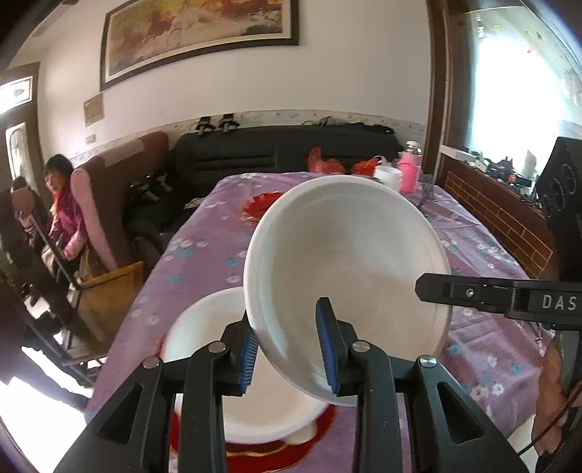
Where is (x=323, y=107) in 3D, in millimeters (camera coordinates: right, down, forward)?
(273, -1129, 1574)

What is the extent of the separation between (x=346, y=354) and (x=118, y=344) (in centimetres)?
33.8

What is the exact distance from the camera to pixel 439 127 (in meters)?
1.336

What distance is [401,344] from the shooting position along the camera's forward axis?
0.128 m

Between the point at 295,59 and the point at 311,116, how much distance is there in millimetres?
533

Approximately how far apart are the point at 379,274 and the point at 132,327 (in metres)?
0.345

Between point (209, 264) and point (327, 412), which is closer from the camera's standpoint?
point (327, 412)

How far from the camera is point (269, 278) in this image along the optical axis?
0.109 metres

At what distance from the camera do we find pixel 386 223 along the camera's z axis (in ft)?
0.467

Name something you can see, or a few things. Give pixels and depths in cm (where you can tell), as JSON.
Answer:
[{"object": "white bowl", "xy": [346, 269], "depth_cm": 14.8}, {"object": "red plate", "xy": [276, 451]}, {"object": "black sofa", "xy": [284, 152], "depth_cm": 152.5}]

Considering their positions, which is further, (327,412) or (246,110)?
(246,110)

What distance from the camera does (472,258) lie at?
417 mm

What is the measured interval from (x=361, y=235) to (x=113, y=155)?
1.475 meters

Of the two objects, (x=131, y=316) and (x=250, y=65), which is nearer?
(x=131, y=316)

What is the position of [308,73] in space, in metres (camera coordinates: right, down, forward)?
(0.141, -1.374, 1.404)

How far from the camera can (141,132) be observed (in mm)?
1531

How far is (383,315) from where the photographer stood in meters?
0.143

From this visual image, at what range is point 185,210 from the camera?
1.389m
